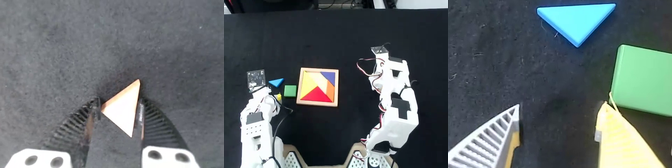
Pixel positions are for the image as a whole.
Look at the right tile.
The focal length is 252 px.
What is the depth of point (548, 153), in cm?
14.9
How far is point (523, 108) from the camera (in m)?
0.154
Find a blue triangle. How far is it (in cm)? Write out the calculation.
Location: (577, 22)
Opposite edges: (576, 5), (578, 46)
Apparent size = √((578 - 576)² + (46 - 5)²) = 41 px
Physical size ≈ 2.6 cm
Depth = focal length × physical size / apparent size = 252 × 2.6 / 41 = 16.0 cm
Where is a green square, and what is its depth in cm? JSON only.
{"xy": [647, 79], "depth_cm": 14.2}
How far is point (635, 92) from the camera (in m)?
0.141
